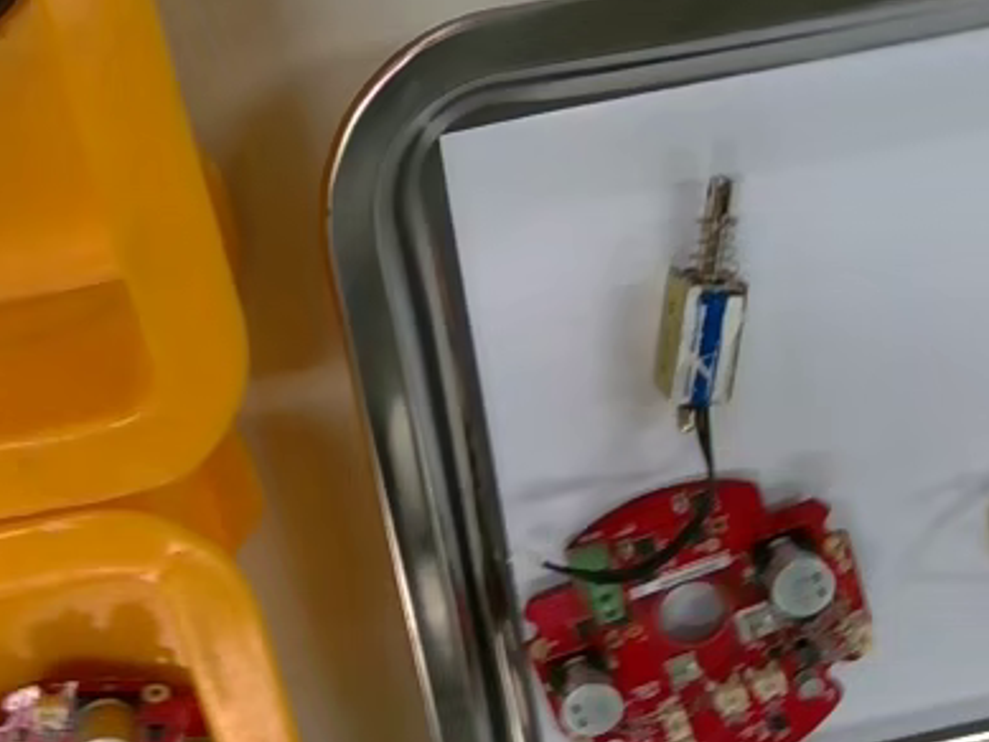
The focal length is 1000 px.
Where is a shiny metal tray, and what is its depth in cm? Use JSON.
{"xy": [390, 229], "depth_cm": 20.3}
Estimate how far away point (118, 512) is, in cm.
17.6
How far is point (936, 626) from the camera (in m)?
0.29
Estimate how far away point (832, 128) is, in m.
0.23
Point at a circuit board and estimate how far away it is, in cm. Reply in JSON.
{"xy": [743, 641], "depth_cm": 27.4}
